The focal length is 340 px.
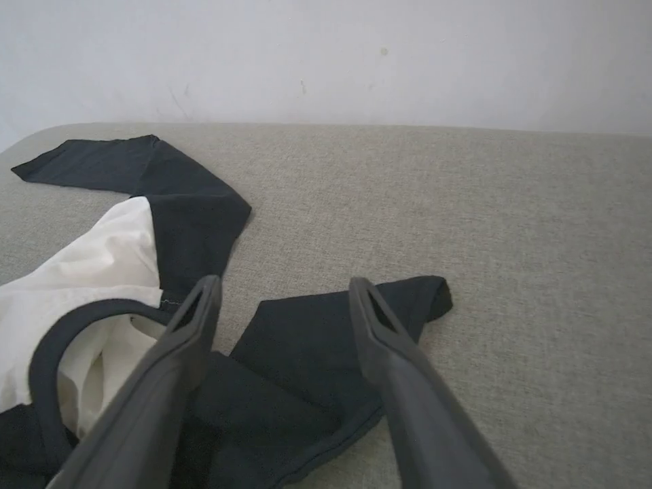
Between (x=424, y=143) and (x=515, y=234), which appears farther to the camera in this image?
(x=424, y=143)

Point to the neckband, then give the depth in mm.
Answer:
(50, 339), 155 mm

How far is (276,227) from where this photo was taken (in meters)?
0.289

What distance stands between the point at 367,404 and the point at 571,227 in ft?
0.690

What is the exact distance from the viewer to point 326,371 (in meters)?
0.207

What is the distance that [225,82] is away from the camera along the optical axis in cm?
56.4

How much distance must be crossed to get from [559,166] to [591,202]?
0.057 metres

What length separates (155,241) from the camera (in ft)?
0.830

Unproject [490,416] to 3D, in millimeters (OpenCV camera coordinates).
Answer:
(88, 93, 191)

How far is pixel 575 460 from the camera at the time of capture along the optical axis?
0.580ft

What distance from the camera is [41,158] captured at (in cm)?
42.5

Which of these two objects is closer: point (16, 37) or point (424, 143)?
point (424, 143)

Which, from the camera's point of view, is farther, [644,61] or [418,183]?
[644,61]

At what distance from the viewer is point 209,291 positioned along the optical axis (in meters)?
0.095

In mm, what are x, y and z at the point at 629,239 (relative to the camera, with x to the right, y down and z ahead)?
(222, -4, 266)

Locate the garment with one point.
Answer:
(22, 327)

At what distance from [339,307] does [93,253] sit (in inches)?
7.13

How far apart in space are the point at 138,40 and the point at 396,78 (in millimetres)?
444

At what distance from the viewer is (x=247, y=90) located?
0.567 meters
